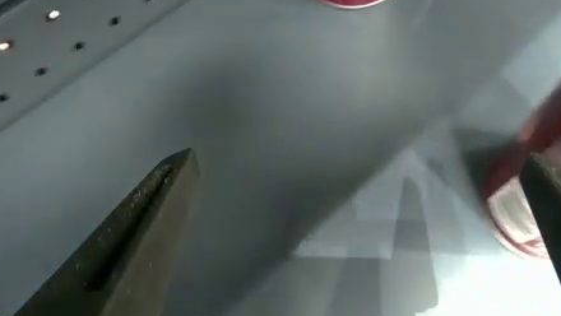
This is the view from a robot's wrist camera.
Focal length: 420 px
Operator: Give me the depth of the spot at pixel (338, 180).
Options: 21.4 centimetres | 14.0 centimetres
Robot: 21.4 centimetres
Operator: If I'm looking through this camera, how far away is the spot at pixel (270, 181)?
Options: 31.1 centimetres | 21.9 centimetres | 63.1 centimetres | 44.3 centimetres
Robot: 21.9 centimetres
Operator: So how far away from us is the spot at pixel (246, 186) in this picture?
Options: 21.9 centimetres | 14.5 centimetres
Robot: 21.9 centimetres
Operator: How far off is the spot at pixel (422, 32) from whoever took this picture?
Options: 42.8 centimetres | 13.8 centimetres | 24.3 centimetres | 7.8 centimetres
Robot: 24.3 centimetres
Operator: Need depth of the spot at pixel (246, 120) from the camera.
Options: 40.0 centimetres | 23.5 centimetres
Robot: 23.5 centimetres
Operator: closer one? the spot at pixel (38, 246) / the spot at pixel (343, 315)
Options: the spot at pixel (38, 246) | the spot at pixel (343, 315)
Robot: the spot at pixel (343, 315)
